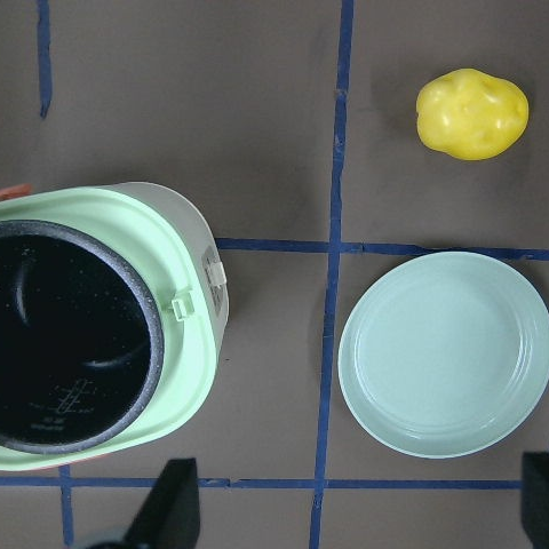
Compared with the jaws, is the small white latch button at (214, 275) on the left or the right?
Left

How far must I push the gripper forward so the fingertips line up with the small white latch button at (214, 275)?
~21.1 cm

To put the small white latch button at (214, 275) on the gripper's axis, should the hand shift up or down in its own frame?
Up

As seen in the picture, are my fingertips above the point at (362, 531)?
Yes

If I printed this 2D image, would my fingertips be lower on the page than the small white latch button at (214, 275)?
Yes

